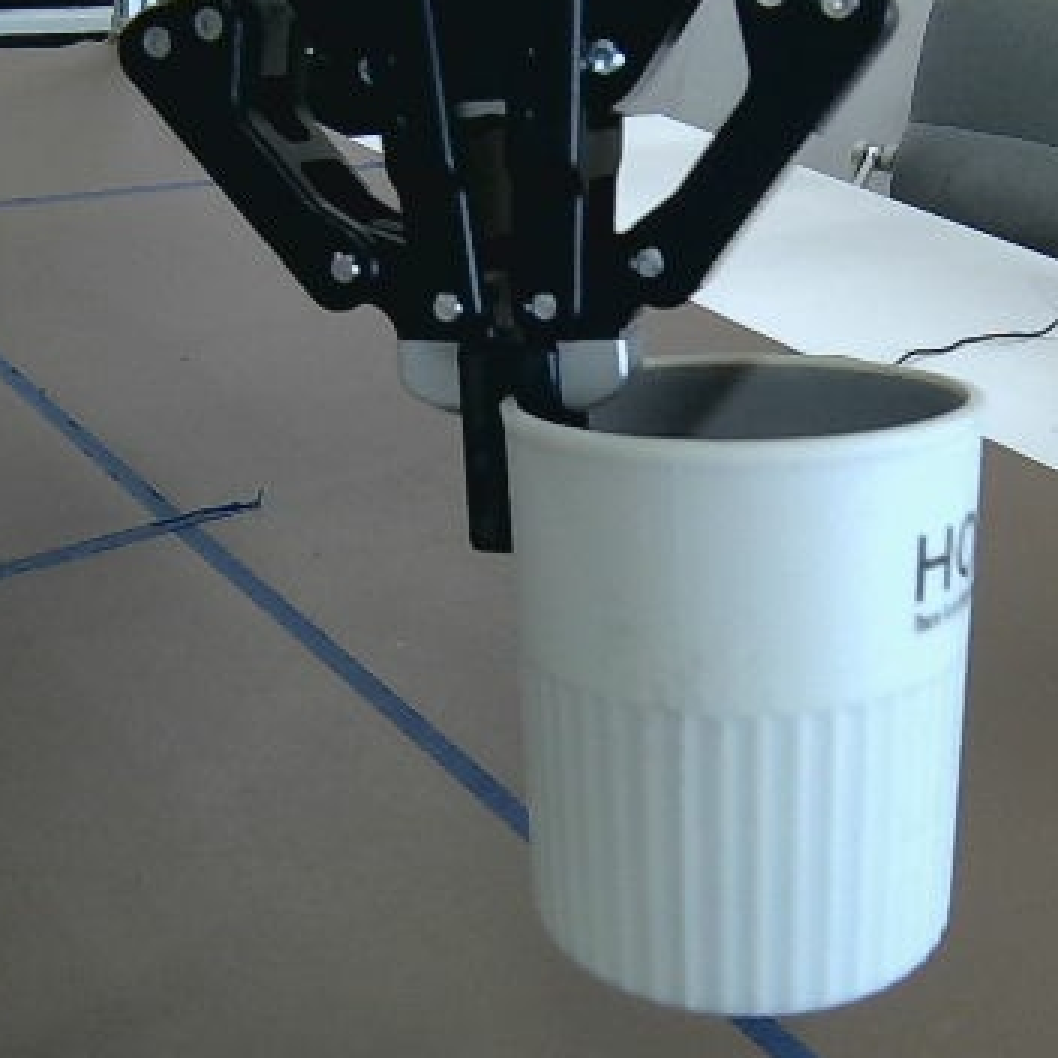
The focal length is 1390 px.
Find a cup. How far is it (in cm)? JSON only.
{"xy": [746, 551], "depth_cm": 20.8}
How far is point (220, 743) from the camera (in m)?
0.45
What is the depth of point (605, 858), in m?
0.23
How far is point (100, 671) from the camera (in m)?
0.47
